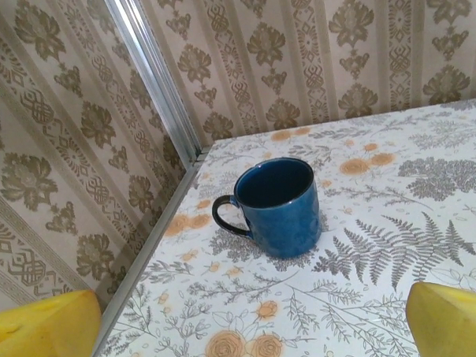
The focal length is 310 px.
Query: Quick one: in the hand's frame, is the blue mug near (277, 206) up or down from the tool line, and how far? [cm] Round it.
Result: Down by 7 centimeters.
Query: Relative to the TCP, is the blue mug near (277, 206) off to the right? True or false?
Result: True.
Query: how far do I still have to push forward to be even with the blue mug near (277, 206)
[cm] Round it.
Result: ~19 centimeters.
